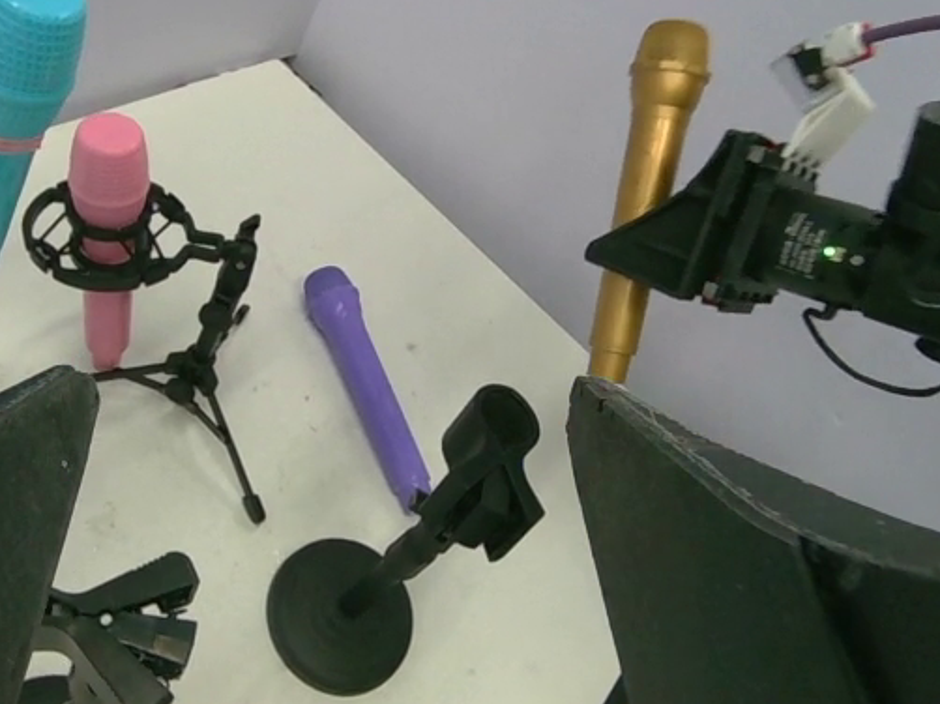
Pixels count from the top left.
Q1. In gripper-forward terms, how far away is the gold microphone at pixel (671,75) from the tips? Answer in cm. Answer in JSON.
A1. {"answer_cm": 34}

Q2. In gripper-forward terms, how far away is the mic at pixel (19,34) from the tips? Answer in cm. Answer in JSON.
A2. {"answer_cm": 17}

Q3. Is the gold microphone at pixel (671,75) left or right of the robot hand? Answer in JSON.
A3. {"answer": "right"}

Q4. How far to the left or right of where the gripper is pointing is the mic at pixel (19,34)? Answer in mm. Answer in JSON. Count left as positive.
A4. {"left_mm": 117}

